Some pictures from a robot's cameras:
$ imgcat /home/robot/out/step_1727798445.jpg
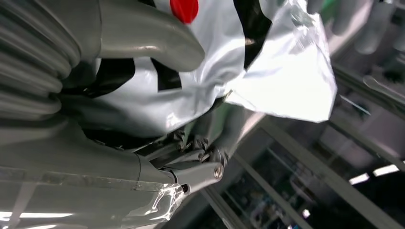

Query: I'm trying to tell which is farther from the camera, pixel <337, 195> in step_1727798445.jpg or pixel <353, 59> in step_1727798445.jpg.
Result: Pixel <353, 59> in step_1727798445.jpg.
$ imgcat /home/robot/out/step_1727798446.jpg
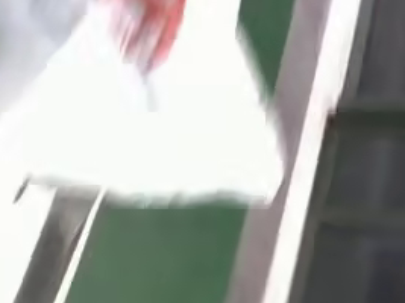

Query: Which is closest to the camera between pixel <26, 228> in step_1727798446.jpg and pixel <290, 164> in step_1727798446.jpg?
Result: Closer: pixel <26, 228> in step_1727798446.jpg
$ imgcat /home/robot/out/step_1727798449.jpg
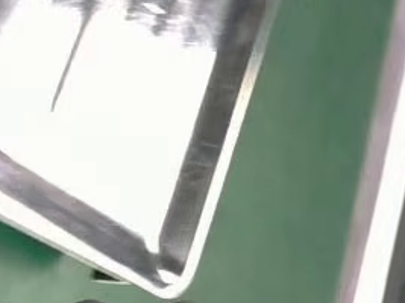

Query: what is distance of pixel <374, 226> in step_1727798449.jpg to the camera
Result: The camera is 239 cm from pixel <374, 226> in step_1727798449.jpg.
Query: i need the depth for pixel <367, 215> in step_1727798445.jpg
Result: It's 185 cm away.
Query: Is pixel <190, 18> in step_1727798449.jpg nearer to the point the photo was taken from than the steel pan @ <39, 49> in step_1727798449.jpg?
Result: no
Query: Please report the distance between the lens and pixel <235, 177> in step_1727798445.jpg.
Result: 253 cm, roughly.
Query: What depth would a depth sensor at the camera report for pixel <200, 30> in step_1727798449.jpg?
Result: Estimated at 34 cm.
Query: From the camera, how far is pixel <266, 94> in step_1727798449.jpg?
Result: Roughly 55 cm from the viewpoint.
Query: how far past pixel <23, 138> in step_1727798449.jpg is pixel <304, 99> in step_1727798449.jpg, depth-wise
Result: 36 cm behind.
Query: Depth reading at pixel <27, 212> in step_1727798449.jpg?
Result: 23 cm or so.
